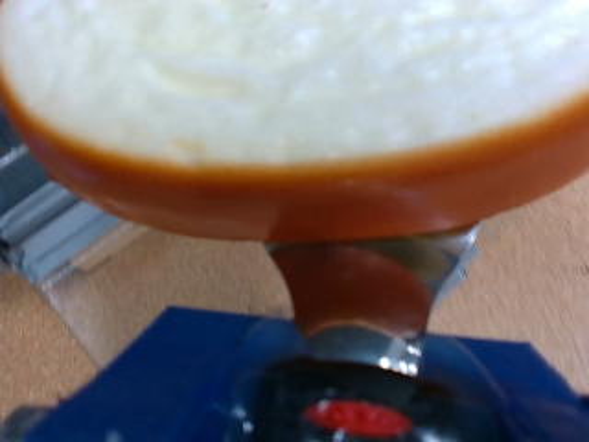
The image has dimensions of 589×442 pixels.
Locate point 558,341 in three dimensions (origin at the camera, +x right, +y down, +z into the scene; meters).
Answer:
(0.161, 0.077, 0.359)

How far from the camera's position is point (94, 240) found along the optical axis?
1.083 feet

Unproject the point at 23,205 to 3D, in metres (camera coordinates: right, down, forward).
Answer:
(-0.156, -0.008, 0.315)

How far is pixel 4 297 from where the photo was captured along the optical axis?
15.19 inches

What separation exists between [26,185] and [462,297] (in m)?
0.272

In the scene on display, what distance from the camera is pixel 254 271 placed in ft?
1.263

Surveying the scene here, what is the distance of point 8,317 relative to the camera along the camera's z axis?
0.380 meters

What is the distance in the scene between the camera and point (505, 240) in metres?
0.388

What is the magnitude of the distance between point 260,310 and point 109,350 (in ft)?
0.331

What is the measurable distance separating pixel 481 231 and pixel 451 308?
0.197 ft

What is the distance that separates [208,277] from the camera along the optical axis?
385mm

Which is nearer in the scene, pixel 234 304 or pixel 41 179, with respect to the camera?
pixel 41 179

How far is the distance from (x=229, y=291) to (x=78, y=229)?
0.105 m

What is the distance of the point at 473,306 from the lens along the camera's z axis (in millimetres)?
370

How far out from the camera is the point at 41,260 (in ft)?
1.060

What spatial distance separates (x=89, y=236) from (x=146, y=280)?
6.7cm

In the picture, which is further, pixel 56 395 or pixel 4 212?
pixel 56 395

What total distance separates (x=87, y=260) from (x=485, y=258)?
10.59 inches

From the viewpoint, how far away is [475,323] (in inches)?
14.41

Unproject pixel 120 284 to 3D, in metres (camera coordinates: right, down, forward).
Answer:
(-0.125, 0.044, 0.385)

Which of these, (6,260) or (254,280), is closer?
(6,260)
